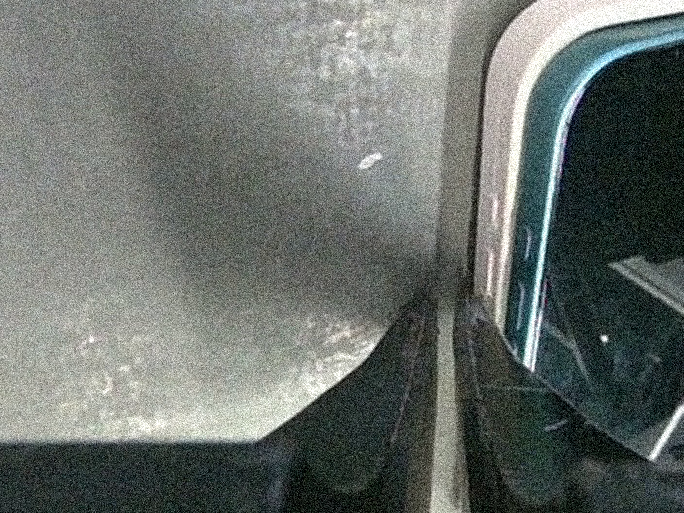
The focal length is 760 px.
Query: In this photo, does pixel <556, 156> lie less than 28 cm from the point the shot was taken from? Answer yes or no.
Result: yes
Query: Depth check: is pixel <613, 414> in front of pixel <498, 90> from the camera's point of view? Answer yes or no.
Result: no
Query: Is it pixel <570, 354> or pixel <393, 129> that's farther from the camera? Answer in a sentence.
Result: Pixel <570, 354> is farther.
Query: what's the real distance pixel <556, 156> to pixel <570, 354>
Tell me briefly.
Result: Estimated: 4.8 cm.
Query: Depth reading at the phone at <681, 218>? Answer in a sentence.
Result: The camera is 13.5 cm from the phone at <681, 218>.
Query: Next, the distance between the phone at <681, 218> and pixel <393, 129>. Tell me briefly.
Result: About 5.9 cm.
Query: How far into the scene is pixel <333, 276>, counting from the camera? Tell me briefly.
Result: Estimated at 13.5 cm.
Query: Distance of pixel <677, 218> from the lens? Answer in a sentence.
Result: I'd say 13.5 cm.
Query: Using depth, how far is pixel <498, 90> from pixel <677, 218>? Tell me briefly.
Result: Around 4.6 cm.
